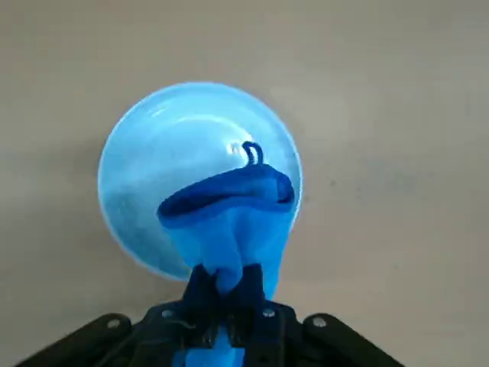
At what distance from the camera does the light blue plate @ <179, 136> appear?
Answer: about 29.5 centimetres
